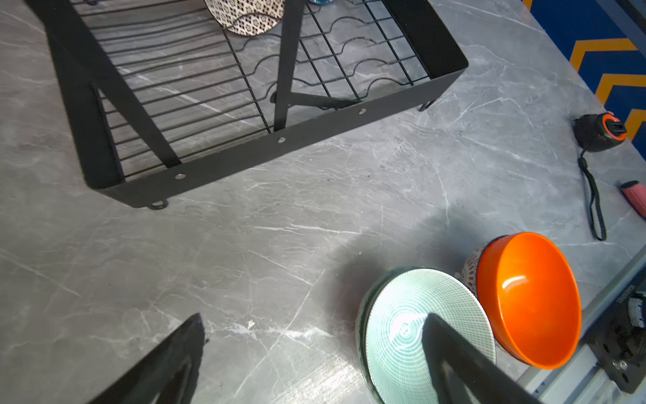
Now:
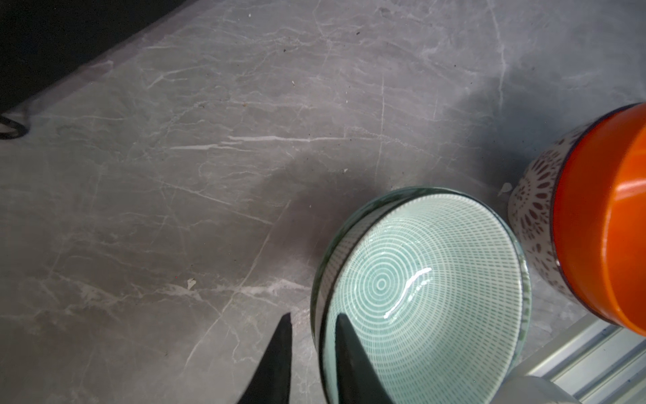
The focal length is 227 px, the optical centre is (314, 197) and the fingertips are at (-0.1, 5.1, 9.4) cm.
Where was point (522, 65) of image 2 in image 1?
[457, 204]
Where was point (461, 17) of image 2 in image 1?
[422, 175]
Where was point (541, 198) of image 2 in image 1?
[471, 279]
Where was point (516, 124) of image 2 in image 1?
[457, 236]
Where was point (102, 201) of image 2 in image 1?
[202, 256]
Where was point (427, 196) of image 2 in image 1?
[420, 269]
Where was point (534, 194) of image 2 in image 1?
[468, 277]
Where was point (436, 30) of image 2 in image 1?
[410, 180]
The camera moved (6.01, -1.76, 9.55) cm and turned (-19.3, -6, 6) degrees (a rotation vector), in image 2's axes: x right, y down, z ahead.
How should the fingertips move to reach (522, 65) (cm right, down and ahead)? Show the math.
Same point in image 1: (457, 204)
Lens distortion: small, but non-square pixels can throw off triangulation
Estimated depth ≈ 17.5 cm
Right of the camera ≈ 16.1 cm
Down from the camera ≈ -9.6 cm
Offset = (right, down, depth) - fingertips = (16.1, -9.6, 17.5) - (-0.1, 5.1, 9.4) = (16.2, -14.7, 8.1) cm
Would the fingertips close on that exact spot? no
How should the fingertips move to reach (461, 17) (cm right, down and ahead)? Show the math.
Same point in image 1: (422, 175)
Lens distortion: small, but non-square pixels can throw off triangulation
Estimated depth ≈ 17.0 cm
Right of the camera ≈ 11.1 cm
Down from the camera ≈ -12.7 cm
Offset = (right, down, depth) - fingertips = (11.1, -12.7, 17.0) - (-0.1, 5.1, 9.4) = (11.2, -17.8, 7.6) cm
Would the fingertips close on that exact spot? no
